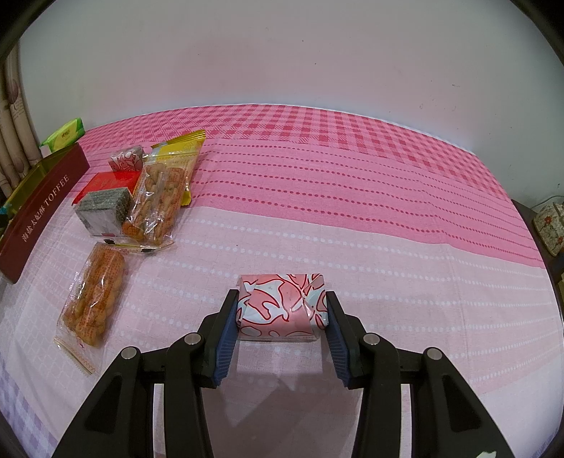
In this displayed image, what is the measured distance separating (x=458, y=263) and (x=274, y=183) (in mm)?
180

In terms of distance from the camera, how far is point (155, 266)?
13.6cm

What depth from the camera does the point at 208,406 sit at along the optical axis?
8.1 cm

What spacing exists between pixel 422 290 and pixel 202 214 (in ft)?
0.58

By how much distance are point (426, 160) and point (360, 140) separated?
0.333 feet

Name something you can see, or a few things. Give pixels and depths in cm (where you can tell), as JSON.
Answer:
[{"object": "small patterned box", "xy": [552, 223]}, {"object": "yellow packet", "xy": [182, 150], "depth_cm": 19.6}, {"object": "pink-and-white patterned packet", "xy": [281, 308], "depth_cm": 9.8}, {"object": "red packet", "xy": [110, 182], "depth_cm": 18.9}, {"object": "grey packet", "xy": [103, 209], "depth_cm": 13.1}]

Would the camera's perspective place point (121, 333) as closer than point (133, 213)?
Yes

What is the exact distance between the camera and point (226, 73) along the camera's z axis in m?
0.33

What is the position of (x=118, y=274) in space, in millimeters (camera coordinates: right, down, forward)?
(-110, 29, 117)

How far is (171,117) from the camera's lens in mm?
351

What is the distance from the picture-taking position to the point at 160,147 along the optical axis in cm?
20.5

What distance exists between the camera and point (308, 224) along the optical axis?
0.17 meters

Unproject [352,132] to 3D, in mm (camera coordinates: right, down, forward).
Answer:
(102, -140, 289)

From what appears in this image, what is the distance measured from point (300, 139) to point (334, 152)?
1.90 inches

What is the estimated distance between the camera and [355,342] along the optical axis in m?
0.07

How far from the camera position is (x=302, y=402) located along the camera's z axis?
8.5 centimetres

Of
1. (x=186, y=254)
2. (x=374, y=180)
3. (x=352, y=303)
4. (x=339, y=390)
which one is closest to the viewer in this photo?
(x=339, y=390)

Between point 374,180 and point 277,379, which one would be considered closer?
point 277,379
